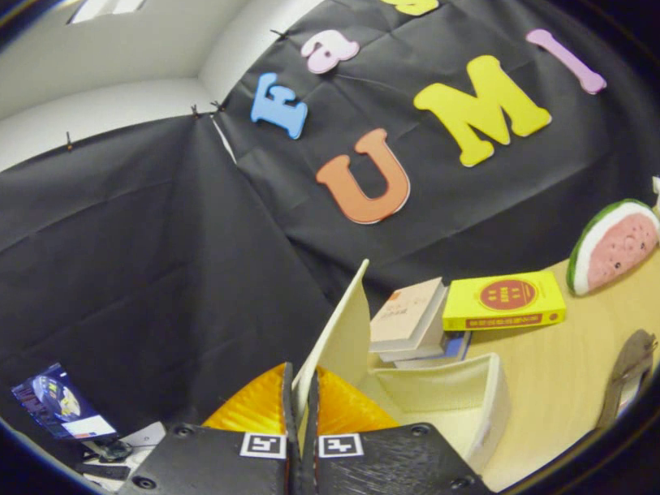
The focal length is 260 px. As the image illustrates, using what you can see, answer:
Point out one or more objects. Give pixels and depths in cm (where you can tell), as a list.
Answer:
- cream storage box (486, 424)
- dark shoe (627, 370)
- yellow book (505, 299): 44.9 cm
- blue booklet (458, 349): 47.5 cm
- watermelon plush (615, 245)

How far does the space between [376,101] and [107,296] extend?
1.207 meters

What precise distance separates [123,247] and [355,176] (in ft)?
2.947

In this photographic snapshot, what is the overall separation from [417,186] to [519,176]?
0.350 metres

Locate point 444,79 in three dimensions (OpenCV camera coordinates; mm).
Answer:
(373, -593, 585)

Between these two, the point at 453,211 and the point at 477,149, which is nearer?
the point at 477,149

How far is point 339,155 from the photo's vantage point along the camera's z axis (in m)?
0.912

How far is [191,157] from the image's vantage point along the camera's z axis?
990 mm

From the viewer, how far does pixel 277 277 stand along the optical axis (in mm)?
1025

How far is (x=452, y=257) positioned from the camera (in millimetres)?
805

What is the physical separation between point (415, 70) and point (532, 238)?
2.320 ft

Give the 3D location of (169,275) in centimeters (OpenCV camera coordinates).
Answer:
(-57.1, 11.7, 80.4)

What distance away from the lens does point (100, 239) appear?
659 millimetres

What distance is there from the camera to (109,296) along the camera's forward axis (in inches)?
25.18

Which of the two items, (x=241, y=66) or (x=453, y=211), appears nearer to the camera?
(x=453, y=211)

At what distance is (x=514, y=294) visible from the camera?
45.0 cm

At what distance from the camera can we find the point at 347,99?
798mm

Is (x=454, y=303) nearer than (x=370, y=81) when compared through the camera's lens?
Yes
